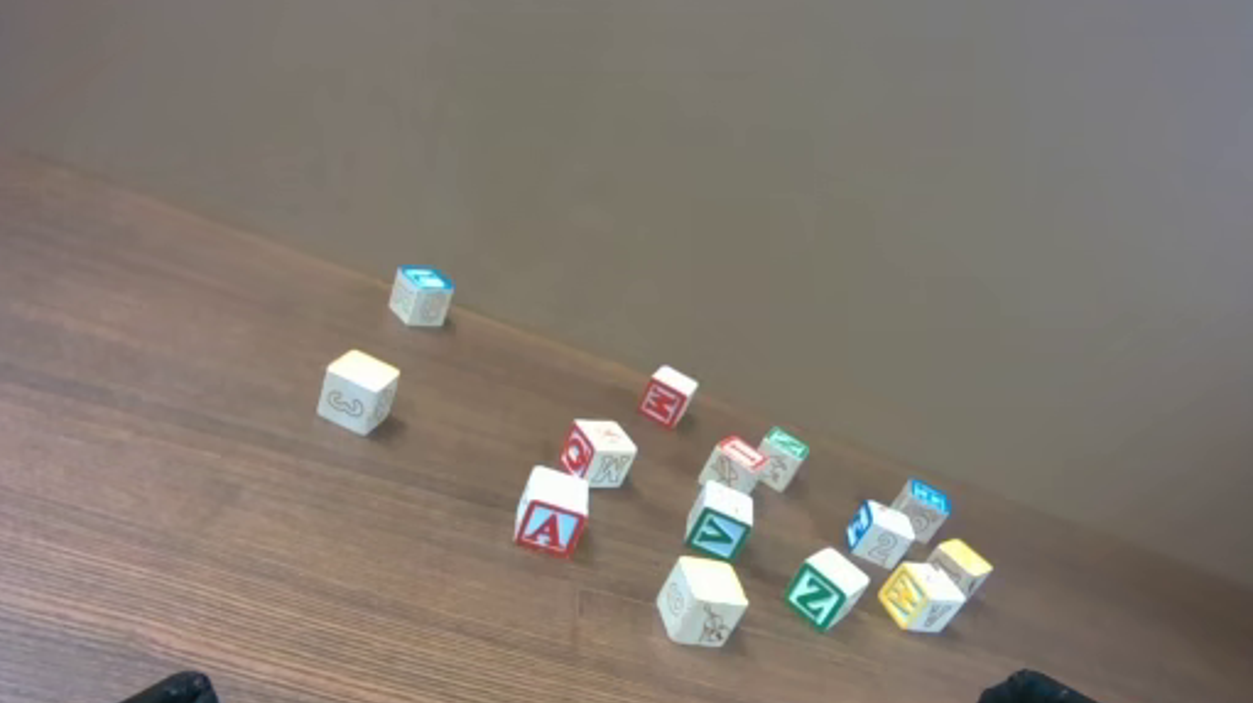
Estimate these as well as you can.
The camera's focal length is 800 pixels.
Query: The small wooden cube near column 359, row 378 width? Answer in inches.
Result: 1.4 inches.
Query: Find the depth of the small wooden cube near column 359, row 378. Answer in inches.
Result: 16.0 inches.
